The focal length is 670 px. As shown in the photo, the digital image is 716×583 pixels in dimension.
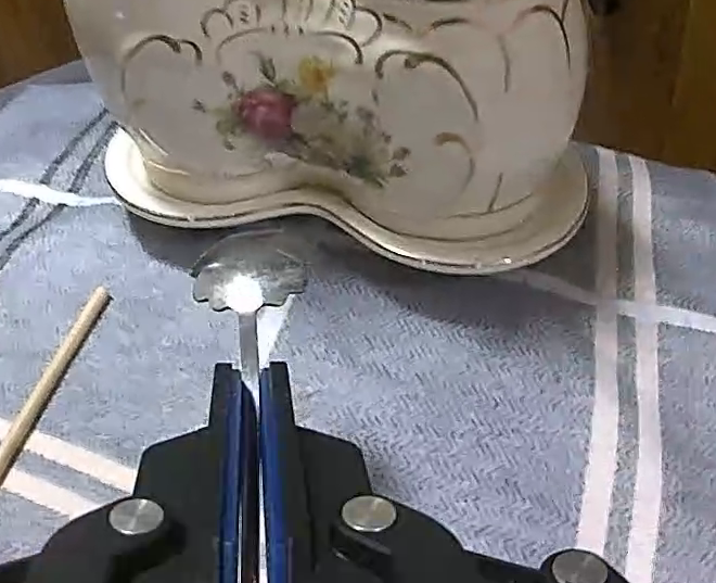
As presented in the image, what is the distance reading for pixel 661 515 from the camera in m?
0.170

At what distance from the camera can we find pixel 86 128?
0.303 meters

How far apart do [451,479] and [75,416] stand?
117 mm

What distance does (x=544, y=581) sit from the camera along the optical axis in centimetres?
7.6

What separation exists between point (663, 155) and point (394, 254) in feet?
0.934

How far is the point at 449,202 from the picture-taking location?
0.648ft

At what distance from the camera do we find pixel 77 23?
0.617 feet

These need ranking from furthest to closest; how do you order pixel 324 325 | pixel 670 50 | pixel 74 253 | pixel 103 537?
pixel 670 50
pixel 74 253
pixel 324 325
pixel 103 537

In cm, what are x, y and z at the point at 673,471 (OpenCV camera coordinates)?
(9.5, 5.4, 17.8)

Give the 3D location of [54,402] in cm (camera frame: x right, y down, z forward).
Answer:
(-9.8, 3.8, 20.1)

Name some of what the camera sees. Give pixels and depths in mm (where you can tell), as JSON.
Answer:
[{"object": "twin-pot ceramic holder", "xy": [318, 56], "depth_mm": 179}, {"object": "silver spoon", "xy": [250, 279]}]

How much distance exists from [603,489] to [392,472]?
2.43 inches

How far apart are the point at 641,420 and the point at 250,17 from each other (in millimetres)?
167

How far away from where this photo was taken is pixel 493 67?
165 mm

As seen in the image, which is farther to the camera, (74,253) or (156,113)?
(74,253)

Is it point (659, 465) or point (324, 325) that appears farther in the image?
point (324, 325)

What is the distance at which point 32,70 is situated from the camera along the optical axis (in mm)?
1214

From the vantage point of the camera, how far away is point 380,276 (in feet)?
0.781
